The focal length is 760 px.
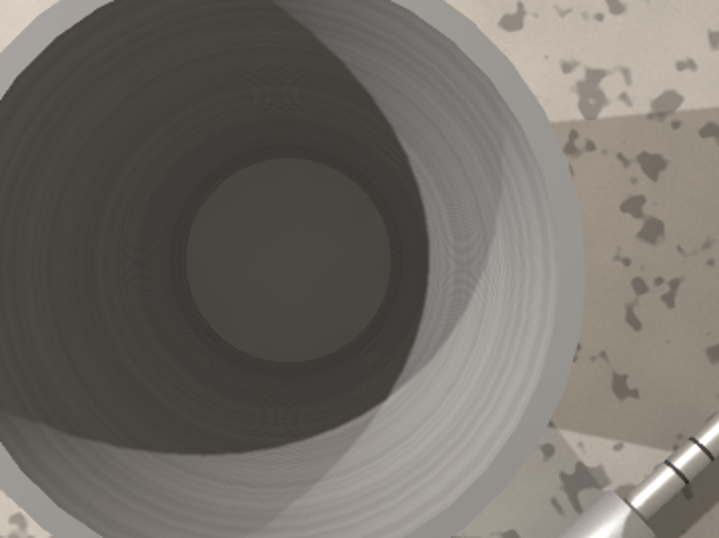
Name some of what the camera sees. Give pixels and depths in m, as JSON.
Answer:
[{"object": "plug", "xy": [619, 525], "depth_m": 0.164}, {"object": "cup", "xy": [253, 271], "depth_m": 0.167}]

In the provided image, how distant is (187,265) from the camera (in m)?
0.167

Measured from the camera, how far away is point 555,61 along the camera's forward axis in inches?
6.82

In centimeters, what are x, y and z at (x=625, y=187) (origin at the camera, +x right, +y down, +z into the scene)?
(6.0, -1.9, 17.5)

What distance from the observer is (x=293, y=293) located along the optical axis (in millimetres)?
168

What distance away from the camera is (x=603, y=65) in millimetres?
174

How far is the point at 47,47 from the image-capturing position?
8.2 cm

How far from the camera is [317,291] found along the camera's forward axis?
0.168 meters

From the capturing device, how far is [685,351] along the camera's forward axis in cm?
17.7

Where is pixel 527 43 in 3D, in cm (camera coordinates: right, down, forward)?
(3.8, -5.1, 17.3)

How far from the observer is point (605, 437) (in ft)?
0.579
